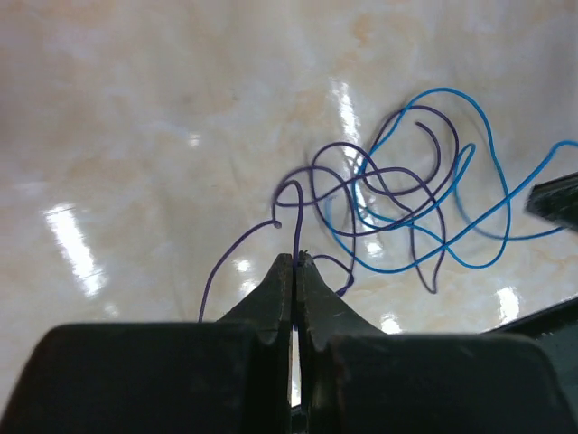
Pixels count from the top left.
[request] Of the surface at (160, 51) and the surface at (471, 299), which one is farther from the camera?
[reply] the surface at (471, 299)
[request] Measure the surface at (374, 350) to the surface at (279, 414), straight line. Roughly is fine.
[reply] 4 cm
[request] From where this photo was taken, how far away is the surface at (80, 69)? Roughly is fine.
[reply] 16 cm
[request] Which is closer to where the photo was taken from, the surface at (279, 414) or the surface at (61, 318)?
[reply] the surface at (279, 414)
